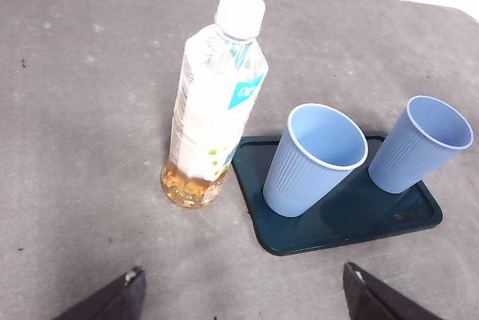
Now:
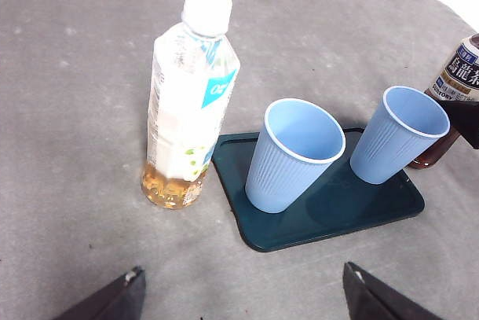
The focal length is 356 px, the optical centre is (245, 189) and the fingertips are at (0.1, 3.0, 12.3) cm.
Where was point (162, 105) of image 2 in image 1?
[189, 105]
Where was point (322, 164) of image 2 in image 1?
[343, 171]
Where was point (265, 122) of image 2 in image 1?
[287, 125]
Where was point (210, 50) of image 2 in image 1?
[240, 53]
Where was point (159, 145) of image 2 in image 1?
[183, 144]
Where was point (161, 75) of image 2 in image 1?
[190, 76]
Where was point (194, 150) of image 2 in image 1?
[217, 150]
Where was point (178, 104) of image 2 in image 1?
[205, 104]
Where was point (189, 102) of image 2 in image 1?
[215, 102]
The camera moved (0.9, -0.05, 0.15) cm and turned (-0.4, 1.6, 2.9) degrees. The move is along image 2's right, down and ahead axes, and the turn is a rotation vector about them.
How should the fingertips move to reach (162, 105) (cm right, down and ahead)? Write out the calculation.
In image 1: (189, 105)
Lens distortion: small
With the camera's turn undone = (189, 105) rotated by (0.4, -1.6, -2.9) degrees = (174, 105)
Shift in x = 174 − 162 = 12 px
Pixels from centre = 174 − 245 = -71 px
Depth = (focal length × move right − pixels from centre × move ahead) / shift = (356 × 0.9 − (-71) × 0.15) / 12 = (320.4 − (-10.65)) / 12 = 331.05 / 12 = 27.6 cm
Right of the camera = (x − centre x) × depth / focal length = (162 − 245) × 27.6 / 356 = -6.4 cm
Down from the camera = (y − centre y) × depth / focal length = (105 − 189) × 27.6 / 356 = -6.5 cm
Offset = (right, down, depth) − fingertips = (-6.4, -6.5, 27.6) − (0.1, 3.0, 12.3) = (-6.5, -9.5, 15.3) cm
Between the fingers? no
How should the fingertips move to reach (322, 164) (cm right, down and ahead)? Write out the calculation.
In image 1: (343, 171)
Lens distortion: small
With the camera's turn undone = (343, 171) rotated by (0.4, -1.6, -2.9) degrees = (331, 164)
Shift in x = 331 − 322 = 9 px, too small to triangulate
Depth ≈ 31.7 cm
Right of the camera = (x − centre x) × depth / focal length = (322 − 245) × 31.7 / 356 = 6.9 cm
Down from the camera = (y − centre y) × depth / focal length = (164 − 189) × 31.7 / 356 = -2.2 cm
Offset = (right, down, depth) − fingertips = (6.9, -2.2, 31.7) − (0.1, 3.0, 12.3) = (6.8, -5.2, 19.4) cm
Between the fingers? no
